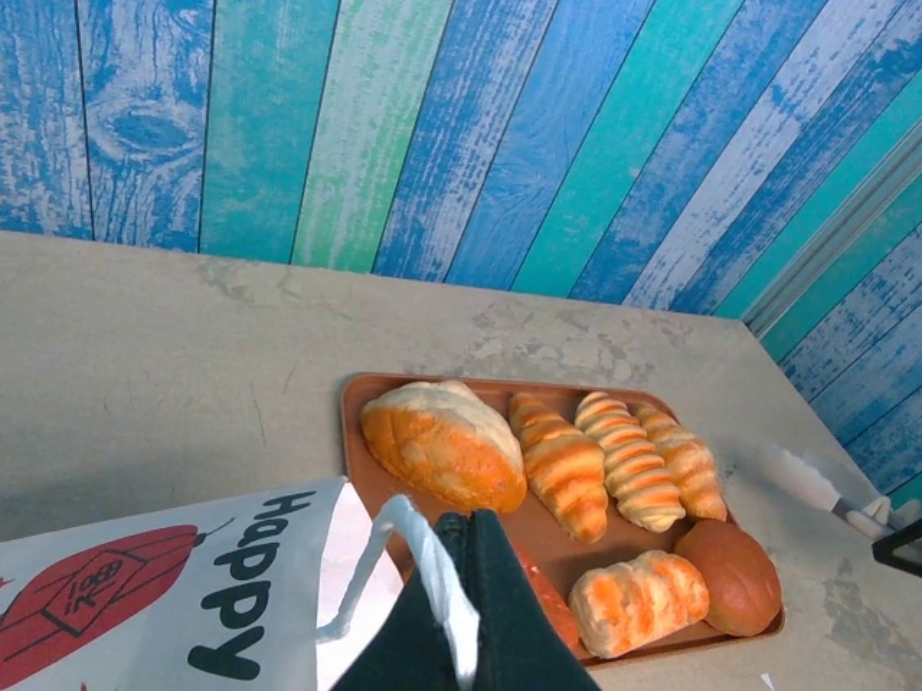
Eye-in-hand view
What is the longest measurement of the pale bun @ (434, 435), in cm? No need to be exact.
15
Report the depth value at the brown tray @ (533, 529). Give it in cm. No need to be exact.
47
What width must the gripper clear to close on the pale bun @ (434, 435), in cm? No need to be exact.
9
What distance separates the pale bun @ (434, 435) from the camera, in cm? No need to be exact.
44
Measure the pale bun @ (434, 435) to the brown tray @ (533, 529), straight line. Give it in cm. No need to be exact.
12
